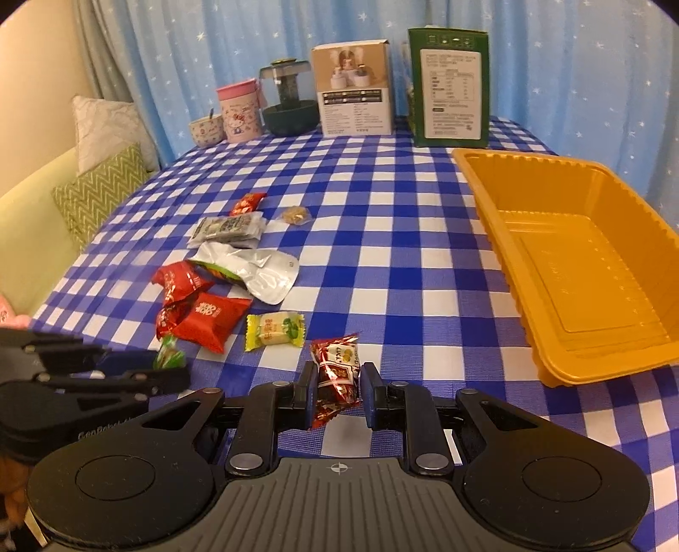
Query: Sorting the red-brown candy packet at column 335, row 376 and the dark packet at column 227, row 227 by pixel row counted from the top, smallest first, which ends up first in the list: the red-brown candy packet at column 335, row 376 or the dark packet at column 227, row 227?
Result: the dark packet
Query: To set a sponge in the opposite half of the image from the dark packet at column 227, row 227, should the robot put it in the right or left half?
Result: right
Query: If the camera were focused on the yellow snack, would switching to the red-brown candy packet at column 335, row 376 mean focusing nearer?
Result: yes
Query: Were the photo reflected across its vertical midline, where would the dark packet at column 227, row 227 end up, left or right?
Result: right
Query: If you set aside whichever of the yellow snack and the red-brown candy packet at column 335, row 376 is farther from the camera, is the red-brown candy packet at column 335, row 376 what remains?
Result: yes
